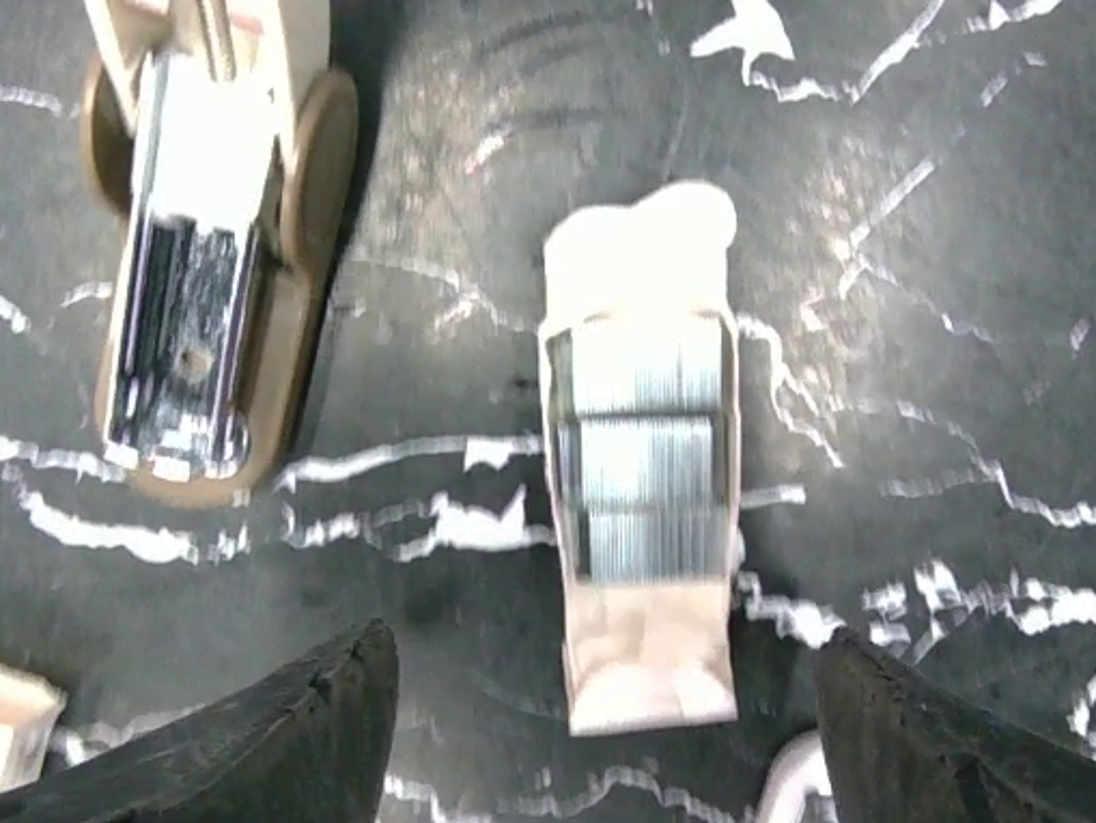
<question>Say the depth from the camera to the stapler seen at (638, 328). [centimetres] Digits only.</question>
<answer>13.4</answer>
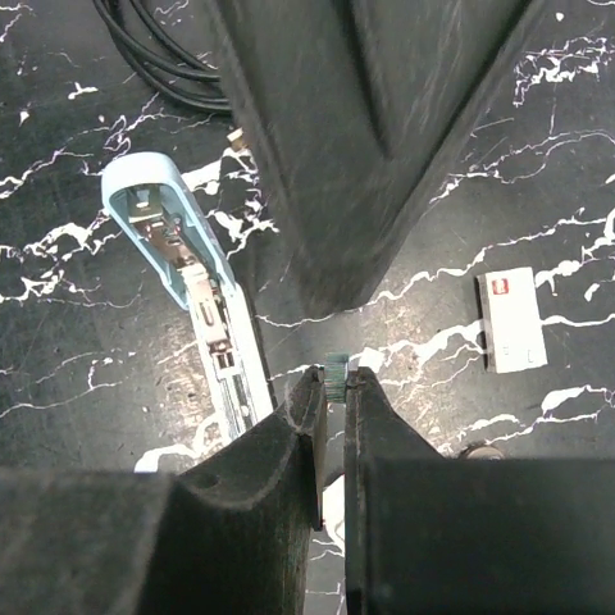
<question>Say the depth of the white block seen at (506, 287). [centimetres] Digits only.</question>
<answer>29.8</answer>
